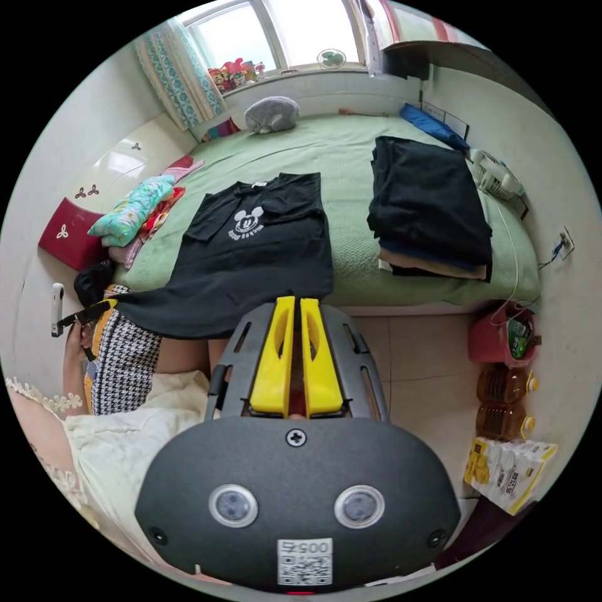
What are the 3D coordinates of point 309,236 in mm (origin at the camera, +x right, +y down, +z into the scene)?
(18, -176, 426)

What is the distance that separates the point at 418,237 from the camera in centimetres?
26.4

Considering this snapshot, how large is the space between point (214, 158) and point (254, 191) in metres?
0.844

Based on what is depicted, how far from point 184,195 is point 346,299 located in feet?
3.438

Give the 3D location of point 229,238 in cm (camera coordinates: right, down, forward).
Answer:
(-22.4, -20.6, 49.1)

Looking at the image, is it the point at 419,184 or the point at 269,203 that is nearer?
the point at 419,184

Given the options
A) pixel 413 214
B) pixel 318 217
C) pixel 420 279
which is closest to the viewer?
pixel 413 214

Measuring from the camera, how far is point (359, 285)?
41.7cm

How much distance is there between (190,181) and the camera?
0.829 metres

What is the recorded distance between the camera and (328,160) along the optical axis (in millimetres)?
563

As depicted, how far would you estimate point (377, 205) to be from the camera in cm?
28.2

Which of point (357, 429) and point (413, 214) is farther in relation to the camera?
point (413, 214)

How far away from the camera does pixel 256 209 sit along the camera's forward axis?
0.518m

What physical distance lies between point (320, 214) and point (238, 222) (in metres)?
0.266

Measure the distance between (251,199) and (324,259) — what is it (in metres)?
0.395

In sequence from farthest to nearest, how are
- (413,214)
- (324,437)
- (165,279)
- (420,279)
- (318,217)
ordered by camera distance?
(165,279) → (318,217) → (420,279) → (413,214) → (324,437)

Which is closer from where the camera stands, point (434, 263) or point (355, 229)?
point (434, 263)

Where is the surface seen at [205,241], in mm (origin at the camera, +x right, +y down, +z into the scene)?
(-325, -215, 517)

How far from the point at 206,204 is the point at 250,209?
0.238 metres

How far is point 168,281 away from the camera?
499 millimetres

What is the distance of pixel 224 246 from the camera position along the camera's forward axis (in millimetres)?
483

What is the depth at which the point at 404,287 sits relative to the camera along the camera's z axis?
39.1 cm

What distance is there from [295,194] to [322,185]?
9.5 centimetres
